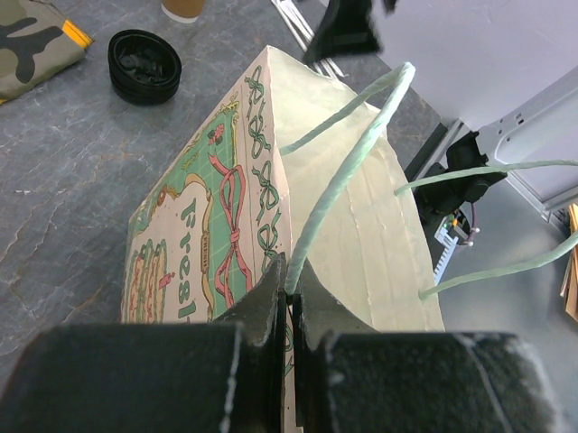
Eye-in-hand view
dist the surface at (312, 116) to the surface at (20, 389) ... 241 mm
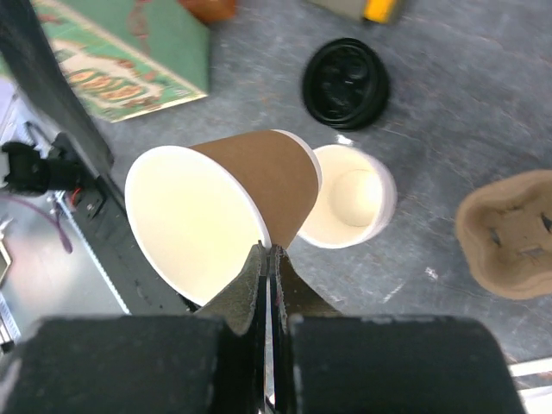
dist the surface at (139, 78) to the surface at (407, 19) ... 337 mm
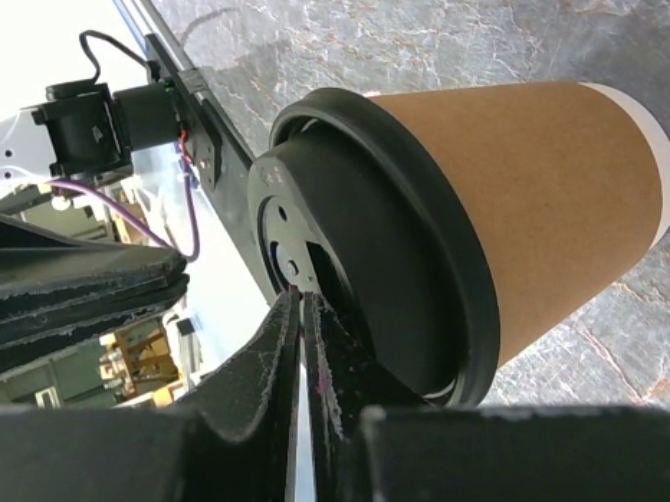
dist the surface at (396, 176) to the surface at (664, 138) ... 93 mm
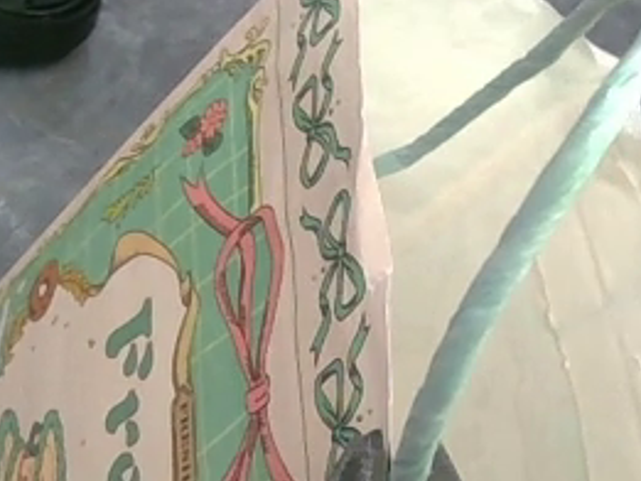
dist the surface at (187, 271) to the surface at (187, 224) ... 13 mm
